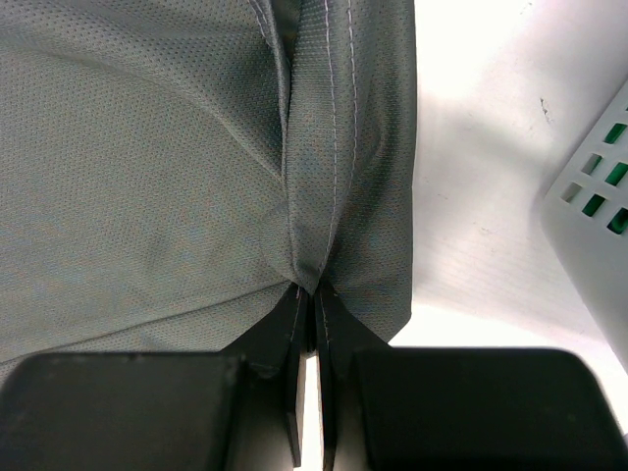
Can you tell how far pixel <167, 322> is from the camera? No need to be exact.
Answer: 7 inches
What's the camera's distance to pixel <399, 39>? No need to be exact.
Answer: 5 inches
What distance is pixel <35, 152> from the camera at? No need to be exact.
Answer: 5 inches
